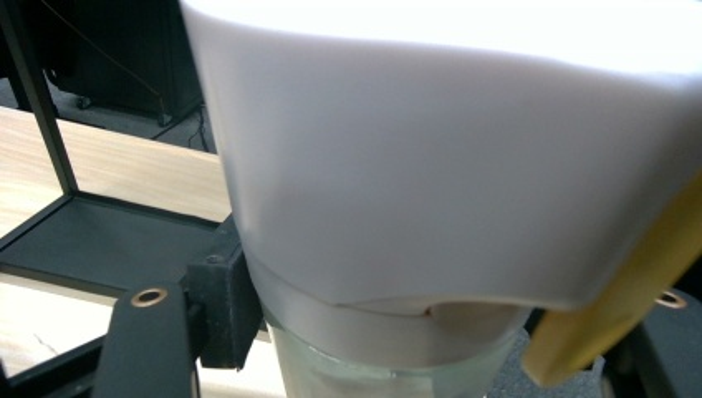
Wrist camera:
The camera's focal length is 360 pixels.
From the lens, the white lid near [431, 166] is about 0.044 meters away.
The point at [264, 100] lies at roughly 0.045 meters from the camera.
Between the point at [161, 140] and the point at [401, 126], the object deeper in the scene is the point at [161, 140].
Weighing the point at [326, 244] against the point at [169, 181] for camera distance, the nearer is the point at [326, 244].
